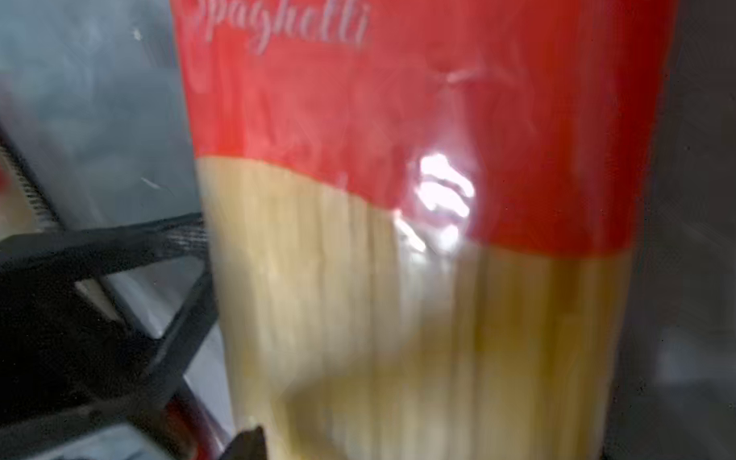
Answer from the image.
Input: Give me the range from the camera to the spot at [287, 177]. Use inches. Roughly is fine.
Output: 3 in.
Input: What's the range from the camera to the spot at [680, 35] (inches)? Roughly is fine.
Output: That's 2 in.
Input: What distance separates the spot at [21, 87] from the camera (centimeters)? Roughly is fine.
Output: The camera is 26 cm from the spot at [21, 87].
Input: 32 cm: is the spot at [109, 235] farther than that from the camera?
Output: No.
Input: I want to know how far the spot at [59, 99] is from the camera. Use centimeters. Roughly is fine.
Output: Depth: 23 cm.
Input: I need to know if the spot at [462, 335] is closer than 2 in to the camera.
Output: No.
